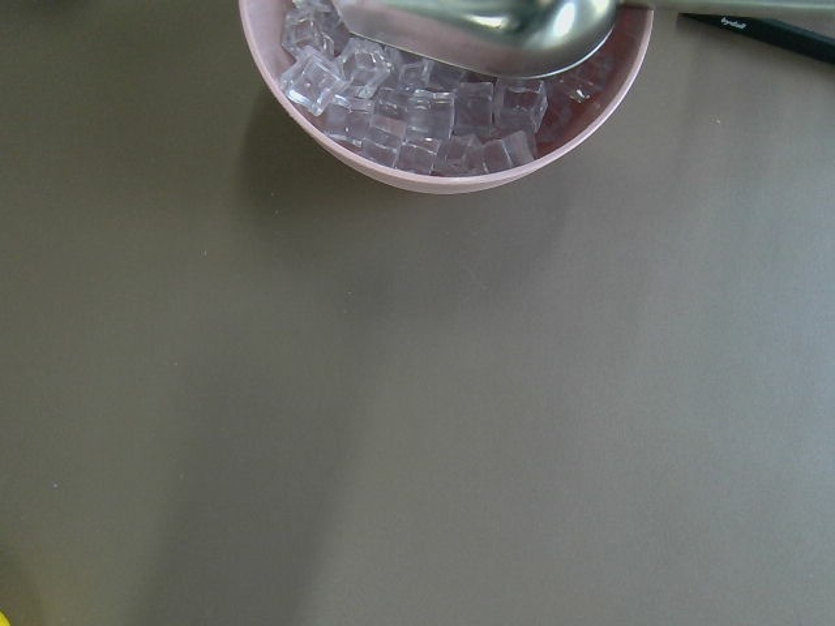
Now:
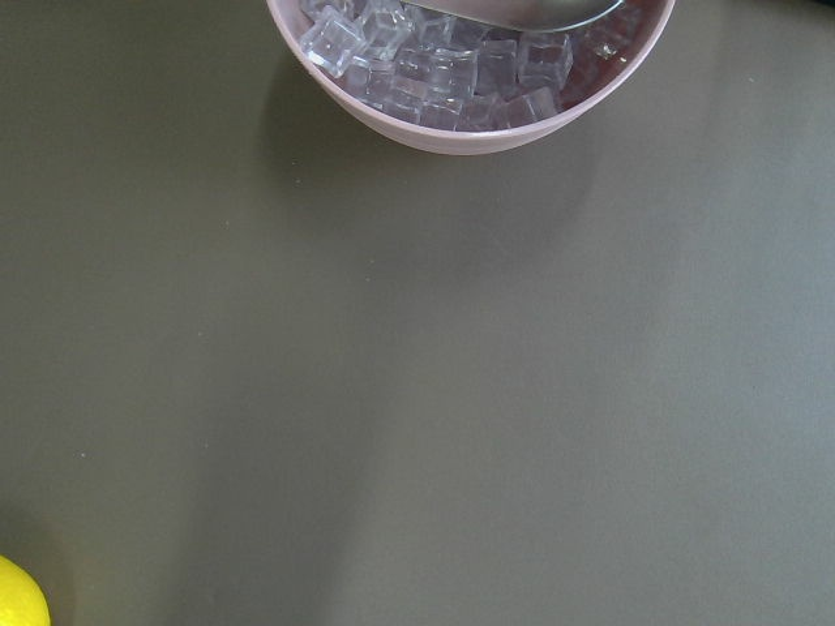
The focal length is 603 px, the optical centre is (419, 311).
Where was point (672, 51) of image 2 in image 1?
[644, 92]
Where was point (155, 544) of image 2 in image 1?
[128, 576]
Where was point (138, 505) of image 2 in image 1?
[111, 536]
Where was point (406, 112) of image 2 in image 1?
[384, 152]
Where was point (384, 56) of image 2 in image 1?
[363, 94]
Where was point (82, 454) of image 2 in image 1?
[54, 484]
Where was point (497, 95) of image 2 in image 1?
[474, 137]
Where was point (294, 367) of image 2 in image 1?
[270, 397]
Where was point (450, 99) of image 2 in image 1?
[428, 139]
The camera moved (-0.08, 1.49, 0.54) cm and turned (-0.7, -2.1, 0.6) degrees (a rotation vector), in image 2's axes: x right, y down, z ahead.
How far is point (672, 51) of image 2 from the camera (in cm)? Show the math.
In image 1: (644, 92)
Lens distortion: small
Corrected for the turn = (644, 92) rotated by (0.7, 2.1, -0.6) degrees = (668, 78)
Disparity in y = 78 - 51 = 27 px
Pixels from centre = 78 - 311 = -233 px
Depth = (focal length · move down - pixels from centre · move ahead) / disparity = (603 · 1.49 - (-233) · 0.54) / 27 = (898.47 - (-125.82)) / 27 = 1024.29 / 27 = 37.9 cm
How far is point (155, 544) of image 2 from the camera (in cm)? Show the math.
In image 1: (128, 576)
Lens distortion: small
Corrected for the turn = (128, 576) rotated by (0.7, 2.1, -0.6) degrees = (159, 566)
Disparity in y = 566 - 544 = 22 px
Pixels from centre = 566 - 311 = 255 px
Depth = (focal length · move down - pixels from centre · move ahead) / disparity = (603 · 1.49 - 255 · 0.54) / 22 = (898.47 - 137.7) / 22 = 760.77 / 22 = 34.6 cm
